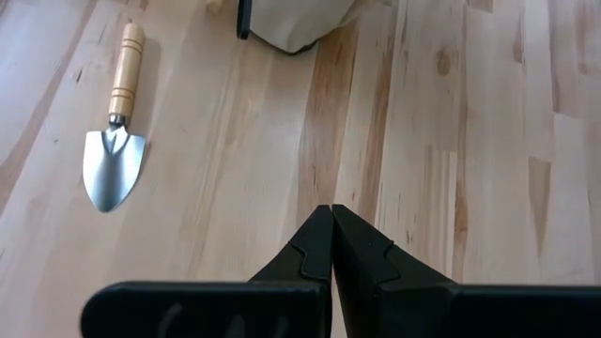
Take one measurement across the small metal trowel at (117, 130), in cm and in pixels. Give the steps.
Physical size ≈ 17.1 cm
Edge pixels: (101, 210), (139, 27)
Apparent size = sqrt((139 - 101)^2 + (210 - 27)^2) = 187 px
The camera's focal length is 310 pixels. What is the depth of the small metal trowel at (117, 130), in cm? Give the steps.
Distance from the camera = focal length * physical size / apparent size = 310 * 17.1 / 187 = 28.3 cm
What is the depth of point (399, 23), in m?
0.362
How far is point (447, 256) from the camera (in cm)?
30.3
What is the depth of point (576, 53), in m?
0.410
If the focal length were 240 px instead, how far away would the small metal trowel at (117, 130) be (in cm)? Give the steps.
Distance from the camera = focal length * physical size / apparent size = 240 * 17.1 / 187 = 21.9 cm
